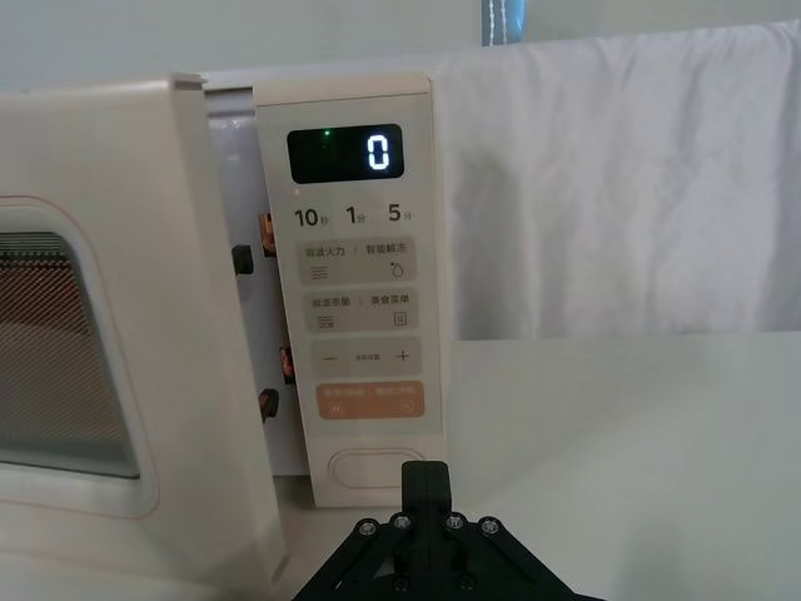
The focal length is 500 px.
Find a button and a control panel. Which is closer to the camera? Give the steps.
Button: pixel (373, 470), depth ≈ 28.8 cm
Control panel: pixel (364, 288), depth ≈ 24.8 cm
Depths: 24.8 < 28.8
Closer: control panel
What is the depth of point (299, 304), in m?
0.253
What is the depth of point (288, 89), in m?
0.220
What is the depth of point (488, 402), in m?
0.423
